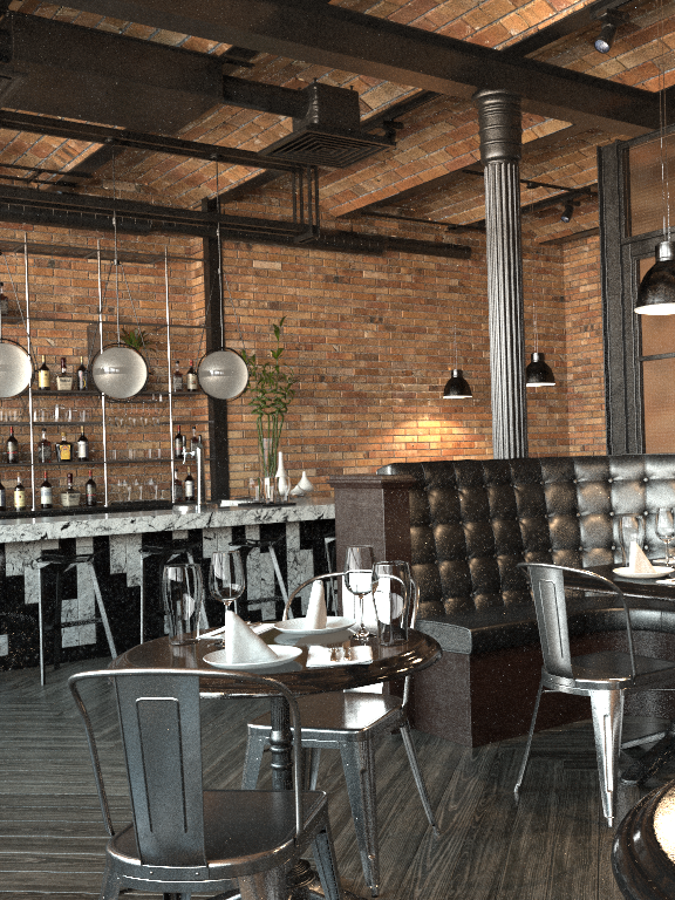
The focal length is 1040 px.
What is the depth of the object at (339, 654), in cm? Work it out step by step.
Endpoints: (307, 656), (372, 652)
True size ≈ 15.9 cm
Size in pixels = √((372 - 307)² + (656 - 652)²) = 65 px
Depth = focal length · true size / size in pixels = 1040 · 15.9 / 65 = 254.4 cm
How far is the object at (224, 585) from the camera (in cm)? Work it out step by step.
Endpoints: (222, 550), (227, 615)
True size ≈ 17.6 cm
Size in pixels = √((227 - 222)² + (615 - 550)²) = 65 px
Depth = focal length · true size / size in pixels = 1040 · 17.6 / 65 = 281.6 cm
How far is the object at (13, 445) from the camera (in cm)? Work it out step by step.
Endpoints: (12, 427), (12, 464)
True size ≈ 29.1 cm
Size in pixels = 464 - 427 = 37 px
Depth = focal length · true size / size in pixels = 1040 · 29.1 / 37 = 817.9 cm
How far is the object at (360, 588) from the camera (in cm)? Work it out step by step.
Endpoints: (363, 545), (359, 636)
True size ≈ 24.7 cm
Size in pixels = √((363 - 359)² + (636 - 545)²) = 91 px
Depth = focal length · true size / size in pixels = 1040 · 24.7 / 91 = 282.3 cm
